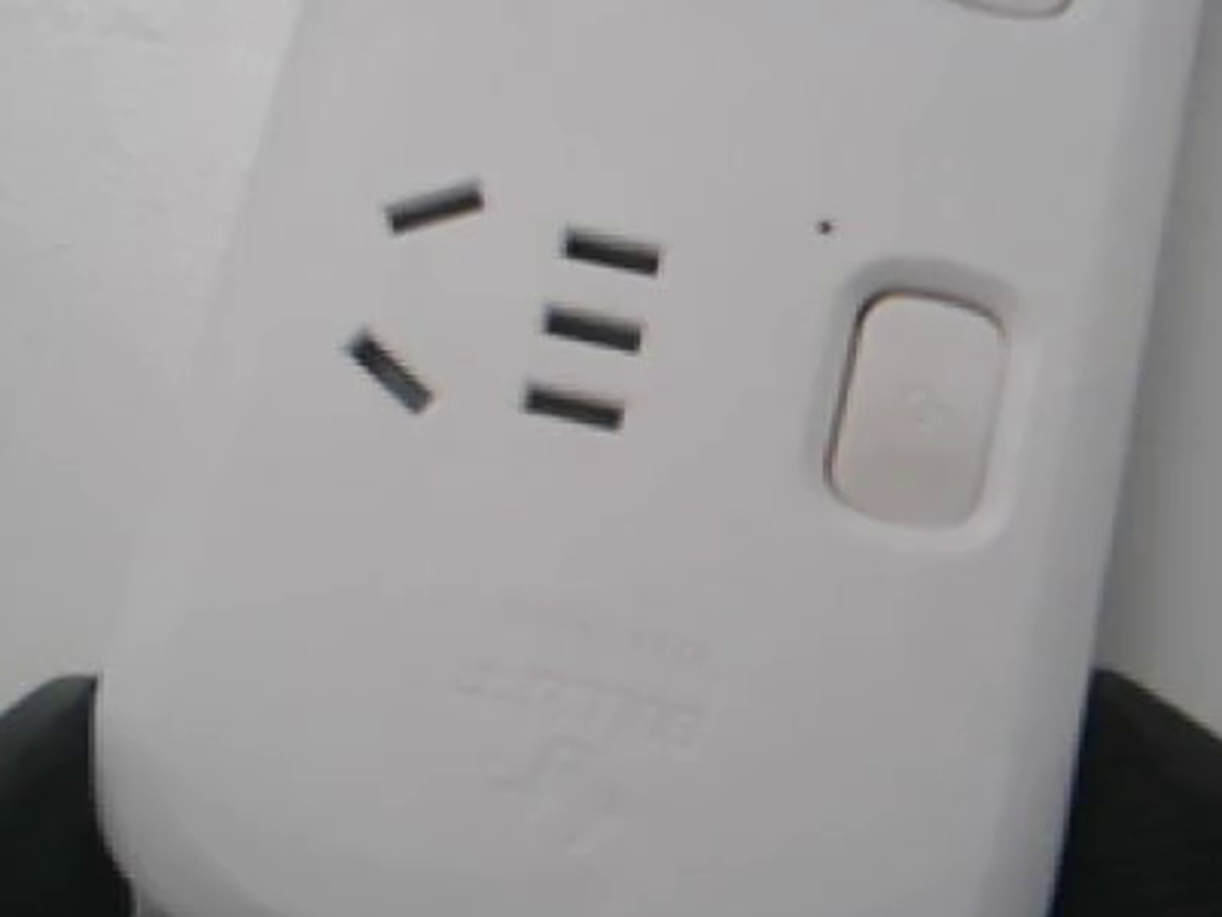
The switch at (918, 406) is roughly 0.012m across.
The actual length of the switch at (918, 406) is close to 0.018m.
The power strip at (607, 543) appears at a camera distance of 0.108m.
